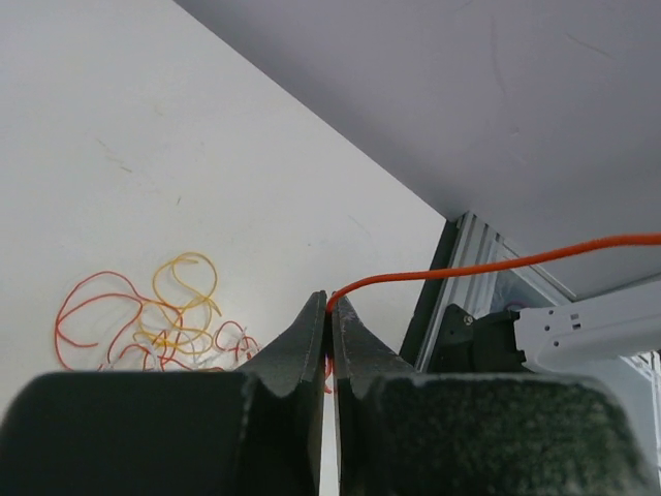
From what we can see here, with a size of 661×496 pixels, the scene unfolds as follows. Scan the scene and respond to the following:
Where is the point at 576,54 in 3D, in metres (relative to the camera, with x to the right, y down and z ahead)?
(0.308, -0.253, 0.507)

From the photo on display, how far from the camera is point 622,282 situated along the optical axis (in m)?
0.727

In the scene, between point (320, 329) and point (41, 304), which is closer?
point (320, 329)

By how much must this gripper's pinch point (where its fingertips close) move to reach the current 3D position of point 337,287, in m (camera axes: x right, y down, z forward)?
(0.007, 0.027, 0.394)

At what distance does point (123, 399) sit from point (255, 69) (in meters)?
0.693

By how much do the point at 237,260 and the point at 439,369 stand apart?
30.6 centimetres

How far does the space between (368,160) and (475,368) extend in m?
0.369

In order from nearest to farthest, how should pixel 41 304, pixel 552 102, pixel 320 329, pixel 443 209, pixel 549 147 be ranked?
pixel 320 329
pixel 41 304
pixel 552 102
pixel 549 147
pixel 443 209

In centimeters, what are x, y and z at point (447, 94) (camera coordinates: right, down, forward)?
(17.4, -24.2, 61.2)

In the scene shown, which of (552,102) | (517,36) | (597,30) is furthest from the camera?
(552,102)

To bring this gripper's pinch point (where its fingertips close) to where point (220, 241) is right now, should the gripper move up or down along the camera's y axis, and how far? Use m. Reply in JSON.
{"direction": "up", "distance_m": 0.033}

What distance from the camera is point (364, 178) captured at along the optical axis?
2.158 ft

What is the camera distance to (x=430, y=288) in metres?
0.630

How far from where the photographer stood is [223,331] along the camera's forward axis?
447 mm

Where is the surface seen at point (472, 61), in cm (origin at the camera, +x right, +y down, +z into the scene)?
(19.5, -27.1, 56.4)

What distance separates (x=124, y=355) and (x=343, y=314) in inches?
13.66

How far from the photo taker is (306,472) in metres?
0.066

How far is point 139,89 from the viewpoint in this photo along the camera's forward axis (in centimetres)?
52.4

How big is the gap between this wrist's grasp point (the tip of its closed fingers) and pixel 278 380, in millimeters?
78

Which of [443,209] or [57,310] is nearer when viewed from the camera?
[57,310]

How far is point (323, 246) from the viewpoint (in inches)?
22.11

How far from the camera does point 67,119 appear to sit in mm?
460

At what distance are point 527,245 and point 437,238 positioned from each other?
0.200m

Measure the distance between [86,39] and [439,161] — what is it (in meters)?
0.548

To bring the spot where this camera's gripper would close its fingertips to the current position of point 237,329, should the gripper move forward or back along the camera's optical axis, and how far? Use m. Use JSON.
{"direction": "forward", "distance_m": 0.305}

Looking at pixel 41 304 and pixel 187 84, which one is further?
pixel 187 84

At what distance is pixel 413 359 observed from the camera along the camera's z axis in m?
0.557
